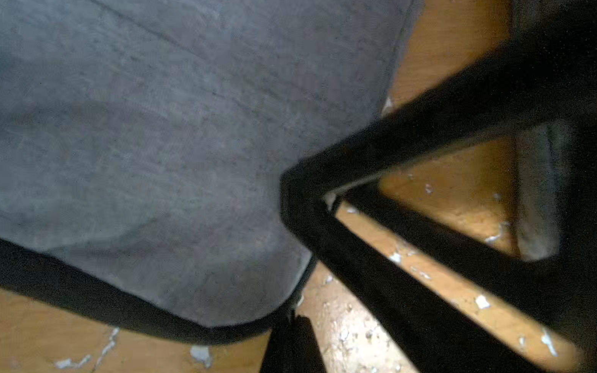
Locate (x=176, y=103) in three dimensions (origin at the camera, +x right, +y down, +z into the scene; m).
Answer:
(-0.039, -0.025, 0.078)

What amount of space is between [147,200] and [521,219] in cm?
15.3

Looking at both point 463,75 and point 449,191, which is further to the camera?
point 449,191

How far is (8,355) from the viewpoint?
80 mm

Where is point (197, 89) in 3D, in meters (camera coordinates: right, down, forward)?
(-0.033, -0.029, 0.079)

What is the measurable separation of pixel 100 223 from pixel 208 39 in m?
0.064

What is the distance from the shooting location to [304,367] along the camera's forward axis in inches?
2.81

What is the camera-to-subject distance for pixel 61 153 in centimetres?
7.0

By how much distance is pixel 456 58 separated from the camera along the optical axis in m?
0.115

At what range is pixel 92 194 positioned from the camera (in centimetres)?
7.3

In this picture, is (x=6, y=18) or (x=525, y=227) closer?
(x=6, y=18)

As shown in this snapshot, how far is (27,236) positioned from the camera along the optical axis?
0.227 feet

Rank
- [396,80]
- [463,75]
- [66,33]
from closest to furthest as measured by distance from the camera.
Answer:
[463,75], [66,33], [396,80]

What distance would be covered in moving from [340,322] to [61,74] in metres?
0.123

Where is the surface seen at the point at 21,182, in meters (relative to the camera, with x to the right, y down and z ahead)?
(-0.079, -0.001, 0.067)

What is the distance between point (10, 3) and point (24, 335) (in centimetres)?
9.8

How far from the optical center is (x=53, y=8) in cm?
6.8

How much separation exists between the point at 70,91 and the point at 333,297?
0.361ft

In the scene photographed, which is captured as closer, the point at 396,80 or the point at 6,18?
the point at 6,18

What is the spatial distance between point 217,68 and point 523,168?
0.436 feet

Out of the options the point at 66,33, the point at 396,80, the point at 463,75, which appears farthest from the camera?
the point at 396,80

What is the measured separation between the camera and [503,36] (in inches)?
4.71

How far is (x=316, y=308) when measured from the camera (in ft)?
0.334
